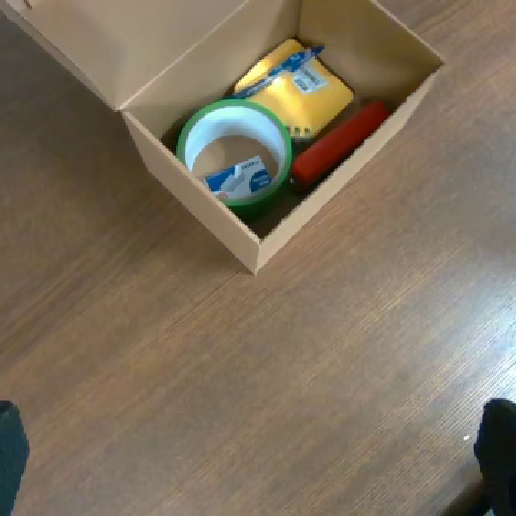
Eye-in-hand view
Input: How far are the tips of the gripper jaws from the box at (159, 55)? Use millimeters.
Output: about 299 mm
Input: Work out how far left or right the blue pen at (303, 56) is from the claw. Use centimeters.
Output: right: 3.9 cm
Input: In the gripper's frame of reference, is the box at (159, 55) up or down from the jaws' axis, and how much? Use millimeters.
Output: up: 57 mm
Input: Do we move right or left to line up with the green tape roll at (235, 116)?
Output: left
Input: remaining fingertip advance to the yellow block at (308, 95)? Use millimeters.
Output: about 358 mm
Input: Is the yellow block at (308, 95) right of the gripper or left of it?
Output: right
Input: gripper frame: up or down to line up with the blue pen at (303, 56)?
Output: up
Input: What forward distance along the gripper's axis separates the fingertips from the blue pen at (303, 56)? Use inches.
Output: about 14.7 in
